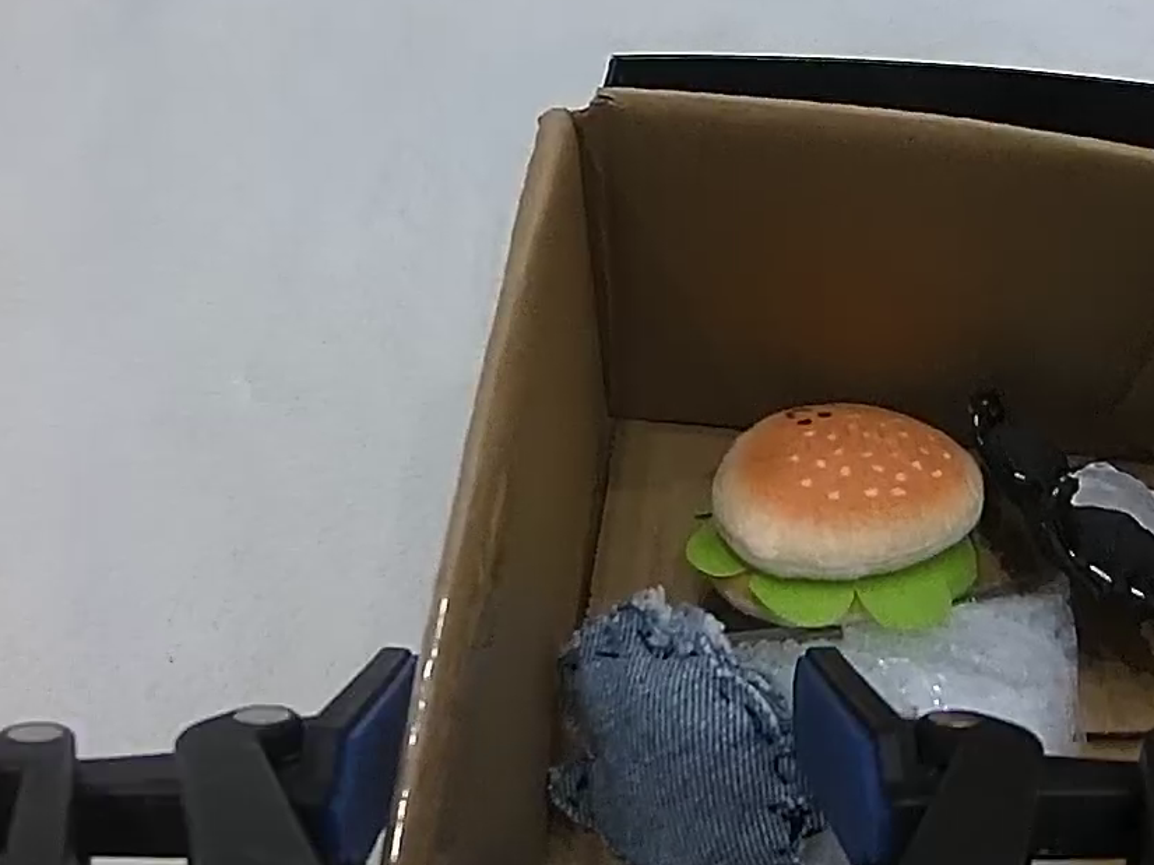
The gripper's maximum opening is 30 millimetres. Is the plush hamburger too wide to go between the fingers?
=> Yep
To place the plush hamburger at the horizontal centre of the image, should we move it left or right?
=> Left
